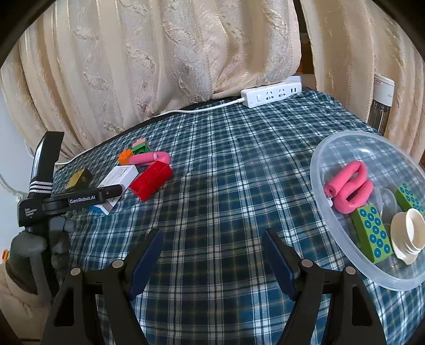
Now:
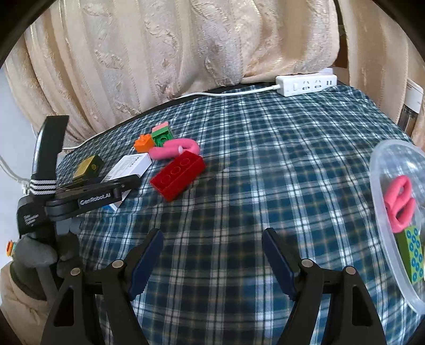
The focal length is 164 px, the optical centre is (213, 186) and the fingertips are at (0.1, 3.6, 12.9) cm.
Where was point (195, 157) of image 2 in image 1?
[164, 165]
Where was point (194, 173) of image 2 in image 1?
[163, 178]
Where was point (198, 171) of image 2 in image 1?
[167, 176]
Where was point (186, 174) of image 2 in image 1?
[156, 178]
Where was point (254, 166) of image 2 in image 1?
[211, 169]
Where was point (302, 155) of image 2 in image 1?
[254, 156]
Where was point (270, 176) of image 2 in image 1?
[223, 176]
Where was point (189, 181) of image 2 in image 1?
[160, 185]
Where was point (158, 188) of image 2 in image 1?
[134, 191]
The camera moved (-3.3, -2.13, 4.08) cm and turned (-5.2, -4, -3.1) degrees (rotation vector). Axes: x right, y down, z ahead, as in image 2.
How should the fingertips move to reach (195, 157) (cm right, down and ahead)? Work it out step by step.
Same point in image 1: (164, 165)
Lens distortion: too large to triangulate
Depth by eye ≈ 19.4 cm
Right of the camera = (x - centre x) * depth / focal length = (195 - 213) * 19.4 / 164 = -2.1 cm
Down from the camera = (y - centre y) * depth / focal length = (157 - 186) * 19.4 / 164 = -3.4 cm
From the fingertips = (right, down, depth) - fingertips = (-2.1, -3.4, 19.4) - (0.1, 3.6, 12.9) = (-2.2, -7.0, 6.5) cm
Between the fingers? no
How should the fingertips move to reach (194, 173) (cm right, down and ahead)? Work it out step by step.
Same point in image 1: (163, 178)
Lens distortion: too large to triangulate
Depth by eye ≈ 19.3 cm
Right of the camera = (x - centre x) * depth / focal length = (194 - 213) * 19.3 / 164 = -2.2 cm
Down from the camera = (y - centre y) * depth / focal length = (173 - 186) * 19.3 / 164 = -1.5 cm
From the fingertips = (right, down, depth) - fingertips = (-2.2, -1.5, 19.3) - (0.1, 3.6, 12.9) = (-2.3, -5.1, 6.4) cm
Between the fingers? no
